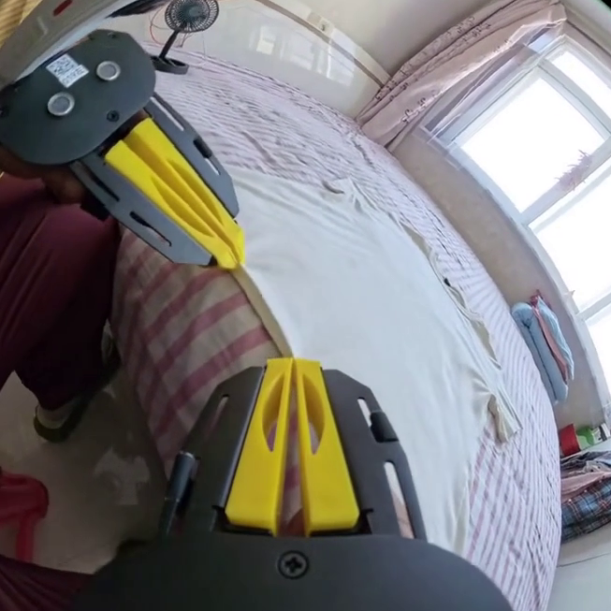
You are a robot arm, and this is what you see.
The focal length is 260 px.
the depth at the spot at [465, 350] (inches)? Answer in a sentence. Answer: Along the camera's viewing axis, the spot at [465, 350] is 19.0 in out.
Find the distance between the spot at [408, 138] and the camera. In inches, please. Answer in a sentence. Answer: The spot at [408, 138] appears at a camera distance of 85.0 in.
How far does the spot at [384, 275] lie from the point of view of this shot (inches)? Answer in a sentence. Answer: Measured from the camera, the spot at [384, 275] is 16.5 in away.
Distance from the spot at [357, 331] to the spot at [465, 350] (inches)? Answer in a sentence. Answer: Going straight from the spot at [465, 350] to the spot at [357, 331] covers 13.3 in.
between the spot at [307, 193] and the spot at [357, 331] which is further from camera
Answer in a sentence. Answer: Comparing how far the spot at [307, 193] and the spot at [357, 331] are from the camera, the farther is the spot at [307, 193].
distance from camera to the spot at [316, 487] (inches)? Answer in a sentence. Answer: In this image, the depth of the spot at [316, 487] is roughly 2.3 in.
How far does the camera sit from the spot at [220, 501] (inches)? Answer in a sentence. Answer: The camera is separated from the spot at [220, 501] by 2.0 in.
Calculate the distance from the spot at [307, 193] to the spot at [384, 275]. In inches, please. Answer in a sentence. Answer: The straight-line distance between the spot at [307, 193] and the spot at [384, 275] is 7.3 in.
